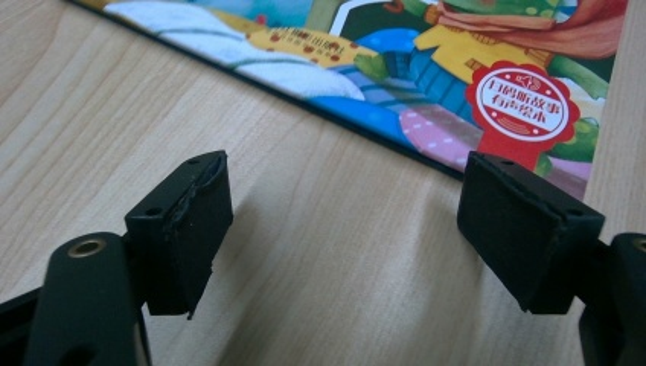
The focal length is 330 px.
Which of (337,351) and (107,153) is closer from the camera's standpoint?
(337,351)

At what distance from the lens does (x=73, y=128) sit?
0.119 meters

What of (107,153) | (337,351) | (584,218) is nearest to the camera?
(584,218)

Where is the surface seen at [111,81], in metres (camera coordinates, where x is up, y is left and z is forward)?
(0.040, 0.082, 0.127)

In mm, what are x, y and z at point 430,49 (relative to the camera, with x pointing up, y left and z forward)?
(56, -45, 137)

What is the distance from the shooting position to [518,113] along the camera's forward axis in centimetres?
12.5

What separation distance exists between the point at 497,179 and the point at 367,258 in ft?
0.141

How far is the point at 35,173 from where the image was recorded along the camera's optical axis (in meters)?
0.111

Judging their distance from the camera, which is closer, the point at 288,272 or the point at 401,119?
the point at 288,272

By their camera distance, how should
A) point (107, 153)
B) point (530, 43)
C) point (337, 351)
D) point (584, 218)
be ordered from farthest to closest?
point (530, 43) → point (107, 153) → point (337, 351) → point (584, 218)

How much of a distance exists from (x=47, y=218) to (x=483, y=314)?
0.137 meters

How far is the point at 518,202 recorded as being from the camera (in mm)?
74

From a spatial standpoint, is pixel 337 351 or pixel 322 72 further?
pixel 322 72

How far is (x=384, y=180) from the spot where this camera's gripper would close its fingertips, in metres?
0.011

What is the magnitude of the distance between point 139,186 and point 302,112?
0.062 metres

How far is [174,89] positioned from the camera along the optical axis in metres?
0.126

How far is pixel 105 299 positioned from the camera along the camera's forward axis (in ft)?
0.167

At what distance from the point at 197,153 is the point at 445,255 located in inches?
3.50

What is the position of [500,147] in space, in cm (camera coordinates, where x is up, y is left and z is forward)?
(1.3, -6.2, 11.5)

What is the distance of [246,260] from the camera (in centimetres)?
10.0

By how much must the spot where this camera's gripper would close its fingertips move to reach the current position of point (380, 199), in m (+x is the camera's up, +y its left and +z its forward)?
(-0.003, -0.009, -0.002)

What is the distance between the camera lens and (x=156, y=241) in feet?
0.210

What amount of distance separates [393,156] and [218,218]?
63 mm

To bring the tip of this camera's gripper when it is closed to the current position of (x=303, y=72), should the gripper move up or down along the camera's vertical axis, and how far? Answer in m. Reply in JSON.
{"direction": "up", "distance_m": 0.045}

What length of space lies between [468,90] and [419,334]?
0.092 meters

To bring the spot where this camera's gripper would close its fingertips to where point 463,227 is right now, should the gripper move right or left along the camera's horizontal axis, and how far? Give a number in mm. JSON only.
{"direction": "right", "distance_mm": 34}

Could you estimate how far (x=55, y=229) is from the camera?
10.3cm
